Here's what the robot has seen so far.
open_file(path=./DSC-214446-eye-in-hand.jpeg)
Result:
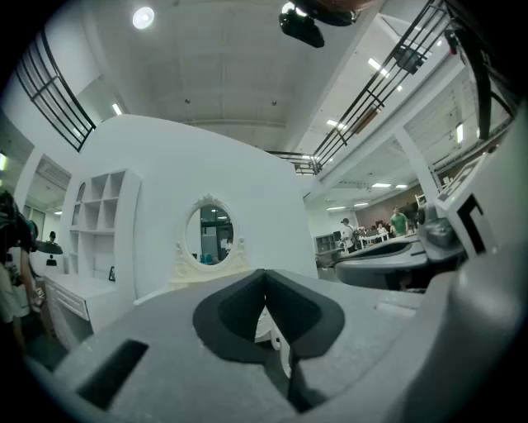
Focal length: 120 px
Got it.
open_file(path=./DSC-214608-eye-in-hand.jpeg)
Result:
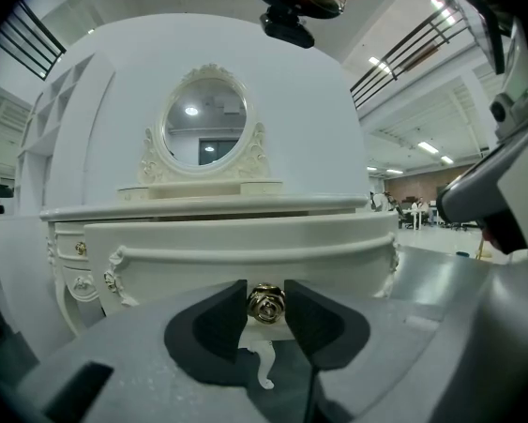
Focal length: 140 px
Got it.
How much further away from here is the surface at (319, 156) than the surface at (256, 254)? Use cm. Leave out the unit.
65
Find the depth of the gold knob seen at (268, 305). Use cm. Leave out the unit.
10
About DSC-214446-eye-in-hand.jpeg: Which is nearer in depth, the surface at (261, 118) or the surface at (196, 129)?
surface at (196, 129)
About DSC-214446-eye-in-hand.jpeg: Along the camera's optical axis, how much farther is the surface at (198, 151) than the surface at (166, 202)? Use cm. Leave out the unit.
26
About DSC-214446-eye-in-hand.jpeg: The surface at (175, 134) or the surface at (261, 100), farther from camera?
surface at (261, 100)
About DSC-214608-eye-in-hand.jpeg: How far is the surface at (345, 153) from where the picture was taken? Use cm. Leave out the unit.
81
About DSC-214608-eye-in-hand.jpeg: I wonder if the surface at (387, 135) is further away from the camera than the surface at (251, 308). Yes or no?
yes
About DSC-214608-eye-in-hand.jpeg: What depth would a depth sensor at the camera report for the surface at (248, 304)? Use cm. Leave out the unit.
11
